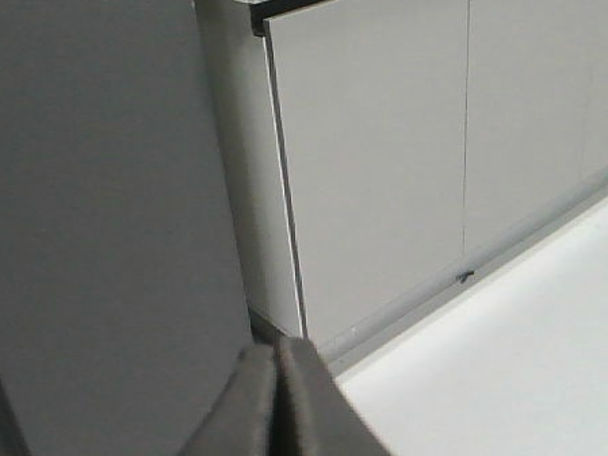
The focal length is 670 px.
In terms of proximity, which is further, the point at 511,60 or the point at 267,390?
the point at 511,60

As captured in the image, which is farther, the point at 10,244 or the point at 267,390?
the point at 10,244

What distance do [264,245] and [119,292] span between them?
452 millimetres

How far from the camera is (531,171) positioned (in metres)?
1.71

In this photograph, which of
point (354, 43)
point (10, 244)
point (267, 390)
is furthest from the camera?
point (354, 43)

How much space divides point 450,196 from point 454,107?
0.20m

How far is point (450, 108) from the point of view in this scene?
1419mm

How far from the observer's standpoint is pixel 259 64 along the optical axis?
106.3 cm

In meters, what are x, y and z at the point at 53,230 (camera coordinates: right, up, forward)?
(-0.292, -0.003, 0.767)

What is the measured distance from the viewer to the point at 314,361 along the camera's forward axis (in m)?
0.10

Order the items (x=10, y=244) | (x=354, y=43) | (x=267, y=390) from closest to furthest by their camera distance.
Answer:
1. (x=267, y=390)
2. (x=10, y=244)
3. (x=354, y=43)

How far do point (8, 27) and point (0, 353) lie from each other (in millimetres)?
365

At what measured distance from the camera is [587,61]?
174.0cm

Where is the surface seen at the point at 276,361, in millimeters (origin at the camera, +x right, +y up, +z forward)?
(-4, -21, 107)

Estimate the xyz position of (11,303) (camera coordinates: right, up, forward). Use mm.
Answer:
(-334, -87, 753)

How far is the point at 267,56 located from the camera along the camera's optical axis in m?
1.04

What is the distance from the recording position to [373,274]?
137.9 centimetres

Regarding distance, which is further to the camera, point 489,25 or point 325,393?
point 489,25

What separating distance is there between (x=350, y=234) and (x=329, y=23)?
411mm

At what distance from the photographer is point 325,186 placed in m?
1.22

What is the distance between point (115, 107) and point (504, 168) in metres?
1.10

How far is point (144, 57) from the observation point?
782 mm

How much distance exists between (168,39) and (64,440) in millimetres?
523
